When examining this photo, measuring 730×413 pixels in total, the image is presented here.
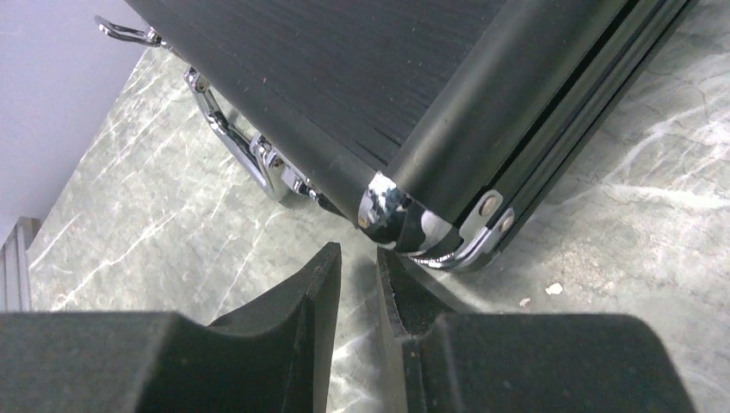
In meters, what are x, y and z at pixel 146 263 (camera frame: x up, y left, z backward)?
(-0.041, 0.156, -0.257)

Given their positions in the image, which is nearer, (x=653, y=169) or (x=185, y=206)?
(x=653, y=169)

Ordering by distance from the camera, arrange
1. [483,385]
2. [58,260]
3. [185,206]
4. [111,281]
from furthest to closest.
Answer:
[58,260] → [111,281] → [185,206] → [483,385]

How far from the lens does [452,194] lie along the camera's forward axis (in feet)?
0.263

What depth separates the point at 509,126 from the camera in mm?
80

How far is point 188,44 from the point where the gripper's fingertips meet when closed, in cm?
11.5

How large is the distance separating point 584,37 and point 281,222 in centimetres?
15.3

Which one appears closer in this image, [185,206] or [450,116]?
[450,116]

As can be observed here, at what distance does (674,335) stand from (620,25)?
8.2 cm

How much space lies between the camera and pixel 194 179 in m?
0.251

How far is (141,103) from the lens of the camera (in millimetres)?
332

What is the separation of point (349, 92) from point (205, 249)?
170 millimetres

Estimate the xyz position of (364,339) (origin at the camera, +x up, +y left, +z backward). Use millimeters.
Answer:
(-54, 3, -151)

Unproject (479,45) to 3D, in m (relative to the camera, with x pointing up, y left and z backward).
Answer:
(0.033, -0.022, -0.078)

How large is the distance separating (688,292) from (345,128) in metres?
0.102

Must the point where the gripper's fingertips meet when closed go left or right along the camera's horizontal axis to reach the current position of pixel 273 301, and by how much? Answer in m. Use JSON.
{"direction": "left", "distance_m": 0.017}

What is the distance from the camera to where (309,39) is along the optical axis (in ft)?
0.360

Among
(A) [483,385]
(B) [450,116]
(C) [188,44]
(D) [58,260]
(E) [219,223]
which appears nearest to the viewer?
(A) [483,385]

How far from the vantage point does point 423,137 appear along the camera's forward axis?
0.260 ft

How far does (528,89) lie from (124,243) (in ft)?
1.005

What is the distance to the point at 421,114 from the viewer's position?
8.1 cm

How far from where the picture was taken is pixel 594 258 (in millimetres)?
114

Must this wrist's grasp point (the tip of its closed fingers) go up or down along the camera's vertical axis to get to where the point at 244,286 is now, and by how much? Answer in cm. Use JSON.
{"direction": "down", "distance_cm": 2.4}

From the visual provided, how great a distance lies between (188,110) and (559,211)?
26.5cm

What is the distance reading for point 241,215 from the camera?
0.700ft

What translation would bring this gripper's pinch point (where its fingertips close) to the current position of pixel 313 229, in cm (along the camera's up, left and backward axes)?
(0.7, 2.2, -3.1)

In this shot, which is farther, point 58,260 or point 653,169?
point 58,260
